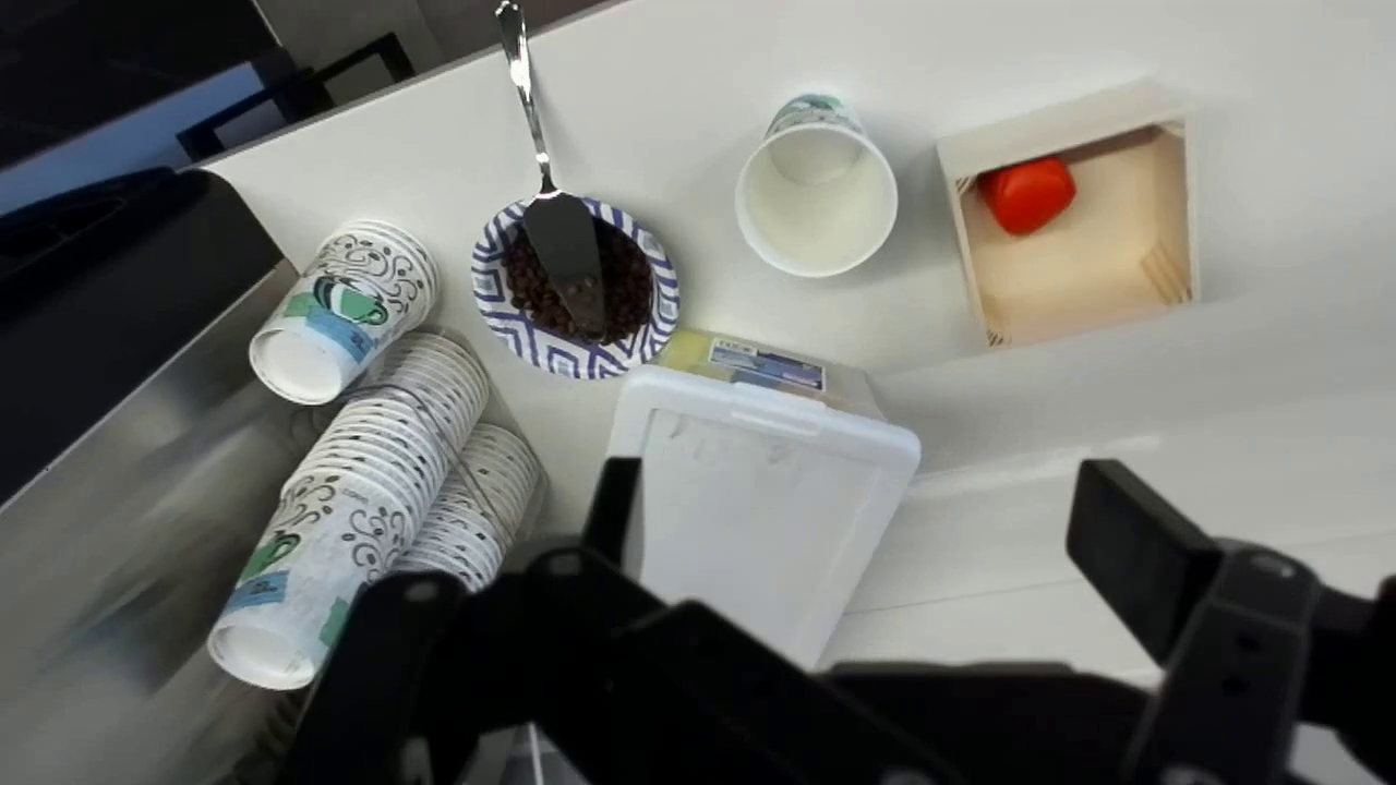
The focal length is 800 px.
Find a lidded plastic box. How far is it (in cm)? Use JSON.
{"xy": [753, 479], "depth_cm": 54.4}
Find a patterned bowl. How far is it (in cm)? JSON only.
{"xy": [514, 315], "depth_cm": 60.9}
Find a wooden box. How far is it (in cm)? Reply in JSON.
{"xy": [1073, 240], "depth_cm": 54.4}
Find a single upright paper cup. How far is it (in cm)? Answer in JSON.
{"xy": [818, 208], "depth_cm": 51.0}
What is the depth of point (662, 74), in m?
0.515
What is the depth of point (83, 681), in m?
0.447
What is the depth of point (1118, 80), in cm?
48.6
